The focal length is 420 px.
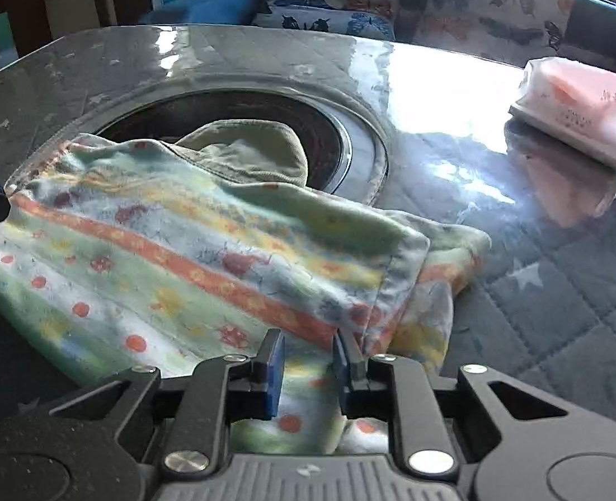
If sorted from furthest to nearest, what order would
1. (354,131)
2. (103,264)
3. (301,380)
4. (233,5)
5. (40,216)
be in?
(233,5) → (354,131) → (40,216) → (103,264) → (301,380)

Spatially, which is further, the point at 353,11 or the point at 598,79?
the point at 353,11

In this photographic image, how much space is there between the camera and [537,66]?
1.074 ft

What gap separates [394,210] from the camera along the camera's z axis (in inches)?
9.46

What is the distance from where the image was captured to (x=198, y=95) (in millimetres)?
397

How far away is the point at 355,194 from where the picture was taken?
26.7 cm

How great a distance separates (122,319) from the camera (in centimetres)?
16.8

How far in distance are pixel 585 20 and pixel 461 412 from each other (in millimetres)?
1956

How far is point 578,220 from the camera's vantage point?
247mm

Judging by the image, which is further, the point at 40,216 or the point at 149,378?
the point at 40,216

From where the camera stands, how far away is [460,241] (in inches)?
8.23

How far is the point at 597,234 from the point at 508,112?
0.592 ft

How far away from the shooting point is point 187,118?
361 mm

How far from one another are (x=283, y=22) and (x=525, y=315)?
5.500 feet

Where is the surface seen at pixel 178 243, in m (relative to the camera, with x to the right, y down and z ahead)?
(-0.066, -0.003, 0.205)

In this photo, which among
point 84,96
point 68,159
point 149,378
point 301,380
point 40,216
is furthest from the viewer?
point 84,96

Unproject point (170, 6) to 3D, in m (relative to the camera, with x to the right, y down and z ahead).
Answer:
(-0.531, -0.935, 1.344)

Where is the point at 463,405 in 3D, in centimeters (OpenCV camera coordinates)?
(3.2, 3.3, 7.9)

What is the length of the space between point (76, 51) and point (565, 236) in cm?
73.8

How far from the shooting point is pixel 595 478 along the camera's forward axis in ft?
0.146

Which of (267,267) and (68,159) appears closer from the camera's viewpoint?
(267,267)

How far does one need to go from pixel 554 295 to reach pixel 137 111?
0.394 meters

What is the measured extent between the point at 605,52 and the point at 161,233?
77.36 inches
